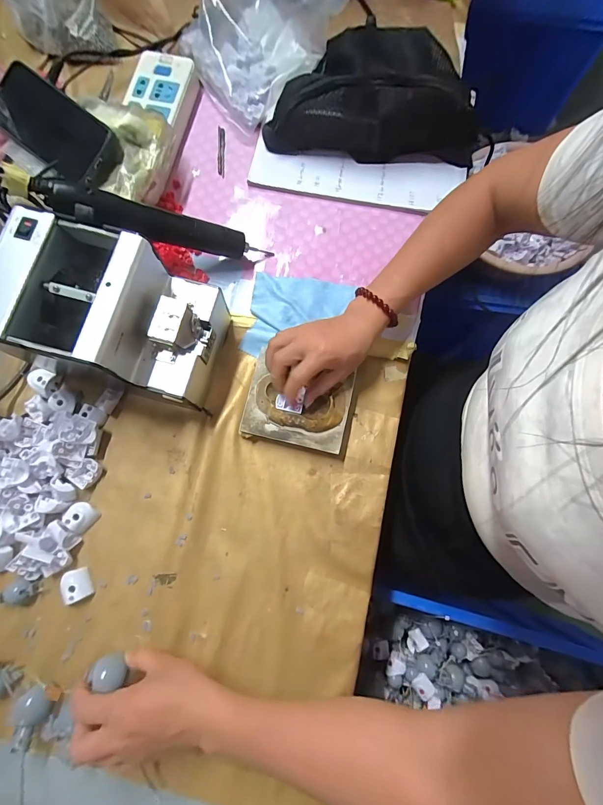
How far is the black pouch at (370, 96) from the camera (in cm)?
48.9
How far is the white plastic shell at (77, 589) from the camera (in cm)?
39.3
